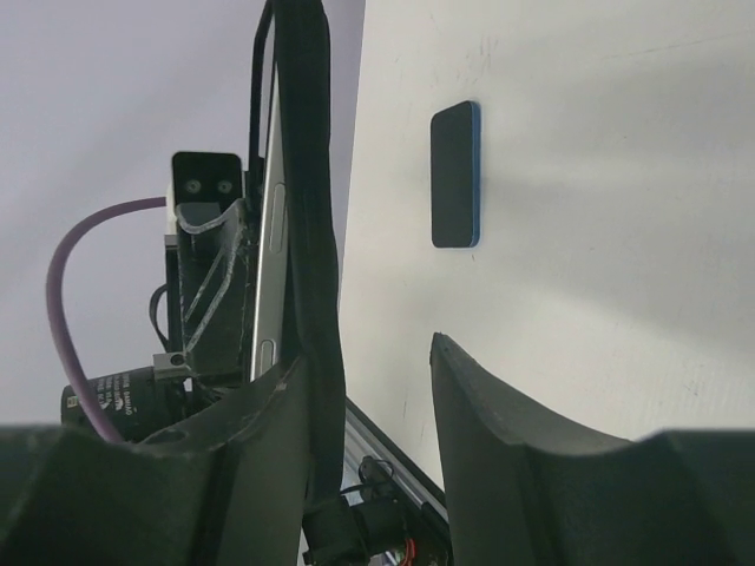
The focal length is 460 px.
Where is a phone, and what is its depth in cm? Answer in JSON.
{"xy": [454, 126], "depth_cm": 46.9}
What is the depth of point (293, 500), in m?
0.11
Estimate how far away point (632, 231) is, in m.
0.32
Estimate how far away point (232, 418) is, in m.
0.08
